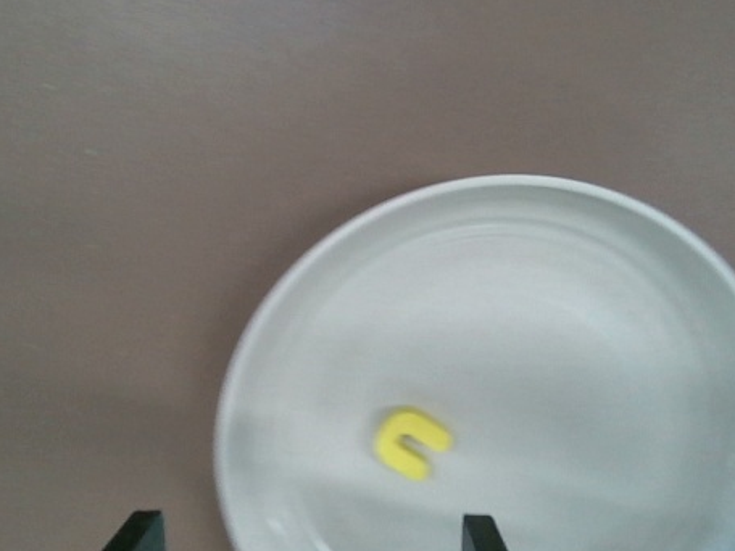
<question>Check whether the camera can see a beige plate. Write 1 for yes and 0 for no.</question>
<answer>1</answer>
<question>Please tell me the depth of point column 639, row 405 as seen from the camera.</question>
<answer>About 0.231m.</answer>
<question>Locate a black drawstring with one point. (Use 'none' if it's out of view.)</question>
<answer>none</answer>
